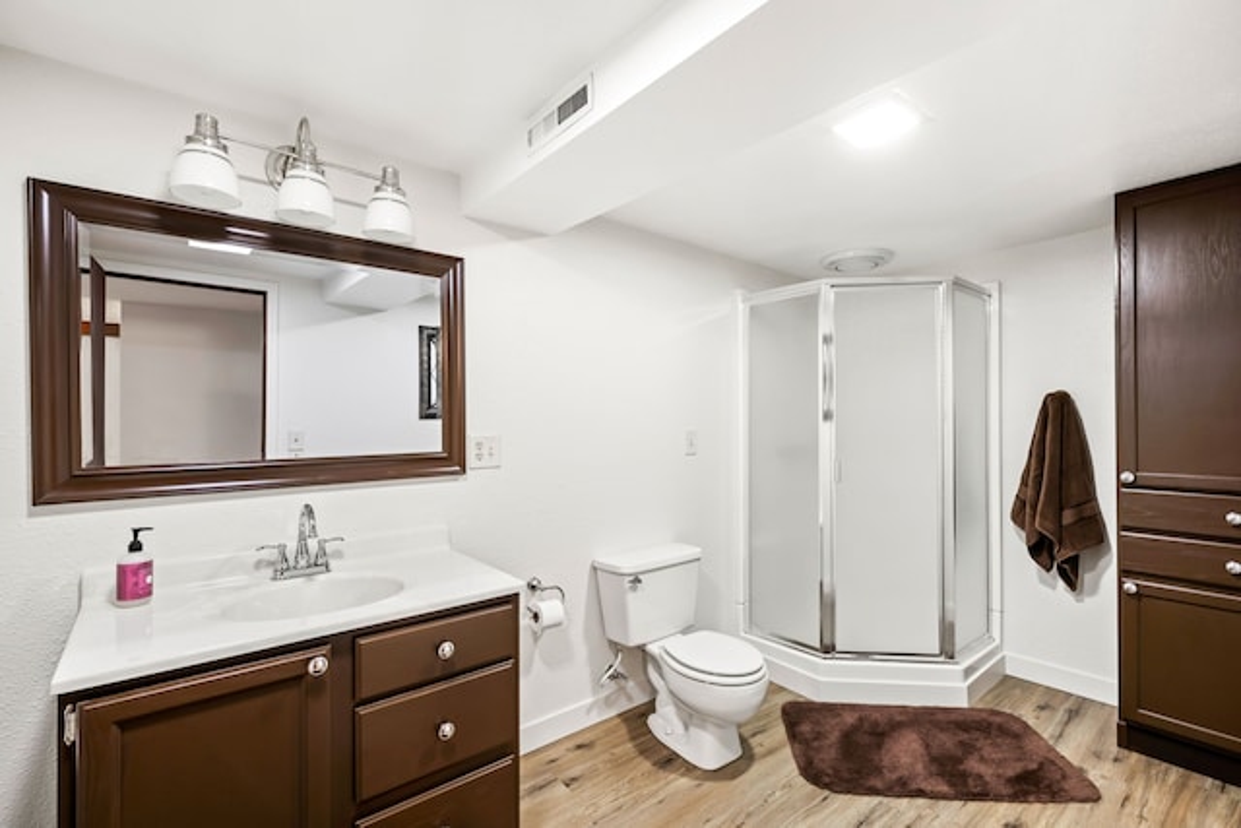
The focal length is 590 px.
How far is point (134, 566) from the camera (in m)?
1.418
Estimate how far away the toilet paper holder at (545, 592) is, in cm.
225.2
